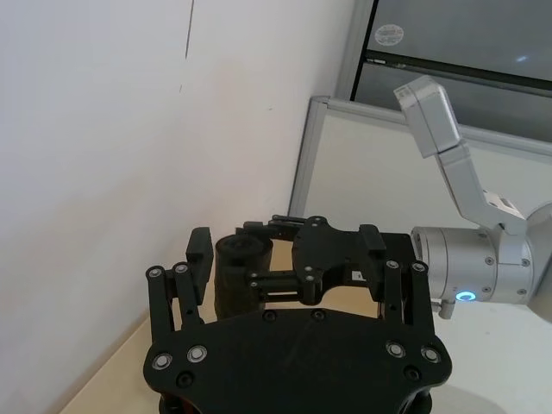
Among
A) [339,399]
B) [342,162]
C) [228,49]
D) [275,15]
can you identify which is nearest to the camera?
[339,399]

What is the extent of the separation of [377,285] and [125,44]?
7.48 inches

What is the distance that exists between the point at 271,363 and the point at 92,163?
163 millimetres

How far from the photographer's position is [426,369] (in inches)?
4.16

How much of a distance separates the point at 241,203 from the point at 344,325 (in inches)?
14.93

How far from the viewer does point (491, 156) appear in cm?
66.9

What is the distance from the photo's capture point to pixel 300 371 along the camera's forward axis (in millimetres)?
108

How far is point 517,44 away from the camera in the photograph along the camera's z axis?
3.421ft

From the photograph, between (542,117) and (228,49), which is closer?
(228,49)

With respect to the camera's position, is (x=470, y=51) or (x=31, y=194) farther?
(x=470, y=51)

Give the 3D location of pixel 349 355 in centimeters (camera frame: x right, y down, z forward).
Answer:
(2.5, 4.9, 11.1)

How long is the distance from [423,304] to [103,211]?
0.657 feet

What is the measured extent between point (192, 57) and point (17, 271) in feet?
0.608

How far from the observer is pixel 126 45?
7.71 inches

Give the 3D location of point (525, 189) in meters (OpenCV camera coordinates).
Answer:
(0.500, -0.038, 0.671)

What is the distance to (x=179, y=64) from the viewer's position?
248 millimetres

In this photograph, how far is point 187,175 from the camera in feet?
1.059

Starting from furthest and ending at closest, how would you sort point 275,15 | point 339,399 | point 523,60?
point 523,60
point 275,15
point 339,399

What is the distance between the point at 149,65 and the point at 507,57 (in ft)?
4.037

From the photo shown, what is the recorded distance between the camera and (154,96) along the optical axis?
235 mm

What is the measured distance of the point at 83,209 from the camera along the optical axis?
0.682 feet

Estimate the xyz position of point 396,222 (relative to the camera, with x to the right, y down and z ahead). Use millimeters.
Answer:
(272, 31, 761)

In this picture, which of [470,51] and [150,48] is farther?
[470,51]
